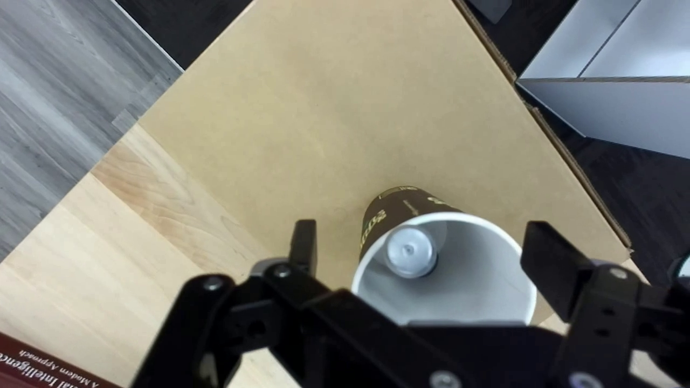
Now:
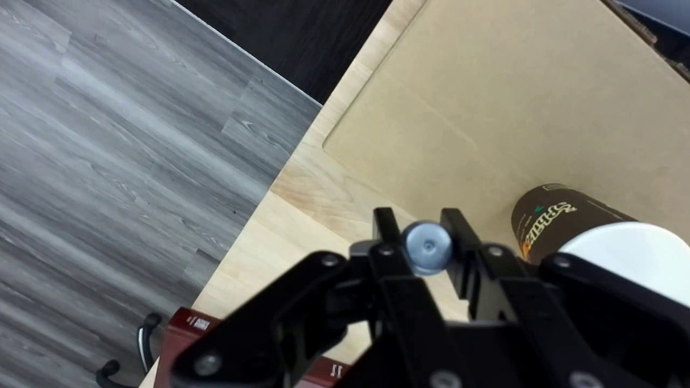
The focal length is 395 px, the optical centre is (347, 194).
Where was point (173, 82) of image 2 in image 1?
[64, 57]
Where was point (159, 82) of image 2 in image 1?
[46, 53]
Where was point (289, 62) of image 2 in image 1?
hidden
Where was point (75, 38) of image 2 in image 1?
out of view
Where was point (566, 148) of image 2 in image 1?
[419, 175]
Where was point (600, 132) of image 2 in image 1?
[454, 164]
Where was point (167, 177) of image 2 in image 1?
[33, 161]
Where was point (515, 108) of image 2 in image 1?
[370, 118]
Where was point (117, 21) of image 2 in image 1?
out of view
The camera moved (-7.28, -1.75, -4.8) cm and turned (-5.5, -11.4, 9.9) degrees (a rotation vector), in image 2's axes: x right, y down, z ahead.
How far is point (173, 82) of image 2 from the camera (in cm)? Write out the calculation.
Match in image 1: (64, 57)
Lens distortion: small
Without the rotation = (64, 57) rotated by (5.5, 11.4, -9.9) degrees = (143, 73)
Parallax in x = 143 - 173 = -30 px
Pixels from centre = 143 - 347 = -204 px
Depth = (focal length × move right - pixels from centre × move ahead) / parallax = (395 × (-7.28) - (-204) × (-4.8)) / (-30) = (-2875.6 - 979.2) / (-30) = -3854.8 / (-30) = 128.5 cm
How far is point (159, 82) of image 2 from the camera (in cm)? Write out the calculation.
Match in image 1: (46, 53)
Lens distortion: small
Without the rotation = (46, 53) rotated by (5.5, 11.4, -9.9) degrees = (128, 73)
Parallax in x = 128 - 159 = -31 px
Pixels from centre = 128 - 347 = -219 px
Depth = (focal length × move right - pixels from centre × move ahead) / parallax = (395 × (-7.28) - (-219) × (-4.8)) / (-31) = (-2875.6 - 1051.2) / (-31) = -3926.8 / (-31) = 126.7 cm
